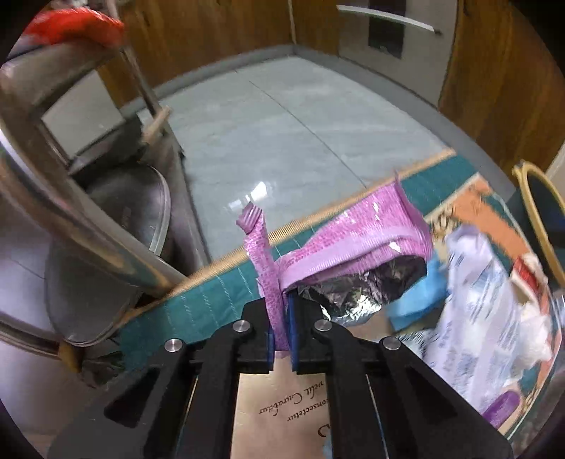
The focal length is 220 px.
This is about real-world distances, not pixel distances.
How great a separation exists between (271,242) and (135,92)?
1399 mm

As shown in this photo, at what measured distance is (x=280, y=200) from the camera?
515 mm

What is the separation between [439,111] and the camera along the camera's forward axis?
51.6 centimetres

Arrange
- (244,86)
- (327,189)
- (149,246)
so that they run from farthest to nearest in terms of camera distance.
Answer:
(244,86)
(327,189)
(149,246)

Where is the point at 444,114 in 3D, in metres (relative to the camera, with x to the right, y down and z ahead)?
(0.564, -0.402, 0.503)

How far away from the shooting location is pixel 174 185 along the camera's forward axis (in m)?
0.430

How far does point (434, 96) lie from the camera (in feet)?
1.642

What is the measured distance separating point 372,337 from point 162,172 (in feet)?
1.720

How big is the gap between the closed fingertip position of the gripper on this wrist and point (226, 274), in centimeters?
7.0

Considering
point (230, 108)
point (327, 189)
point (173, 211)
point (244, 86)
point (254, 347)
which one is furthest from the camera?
point (244, 86)

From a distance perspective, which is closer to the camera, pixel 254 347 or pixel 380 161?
pixel 254 347

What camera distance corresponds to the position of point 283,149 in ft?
1.990

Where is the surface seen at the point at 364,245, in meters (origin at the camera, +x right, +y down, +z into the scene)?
(0.036, 0.006, 0.088)

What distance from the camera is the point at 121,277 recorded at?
135 millimetres

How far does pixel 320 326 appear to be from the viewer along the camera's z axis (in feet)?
0.247

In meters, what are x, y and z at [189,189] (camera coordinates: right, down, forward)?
(-0.259, -0.120, 0.573)

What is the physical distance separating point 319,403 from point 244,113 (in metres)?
0.867

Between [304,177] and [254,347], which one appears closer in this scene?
[254,347]

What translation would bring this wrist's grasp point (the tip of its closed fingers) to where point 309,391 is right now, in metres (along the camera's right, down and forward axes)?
(0.023, 0.088, 0.003)

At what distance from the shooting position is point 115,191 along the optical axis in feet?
0.919

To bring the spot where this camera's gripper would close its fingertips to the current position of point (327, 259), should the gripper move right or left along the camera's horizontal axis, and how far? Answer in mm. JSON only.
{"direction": "right", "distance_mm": 21}

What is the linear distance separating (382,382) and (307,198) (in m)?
0.475

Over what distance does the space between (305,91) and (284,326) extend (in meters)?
0.965

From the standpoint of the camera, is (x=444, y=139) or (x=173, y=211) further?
(x=444, y=139)

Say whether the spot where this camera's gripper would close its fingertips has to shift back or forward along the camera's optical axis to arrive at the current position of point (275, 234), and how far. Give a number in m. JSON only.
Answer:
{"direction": "forward", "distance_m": 0.069}

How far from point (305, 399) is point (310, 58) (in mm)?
1506

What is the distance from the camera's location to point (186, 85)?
3.373 feet
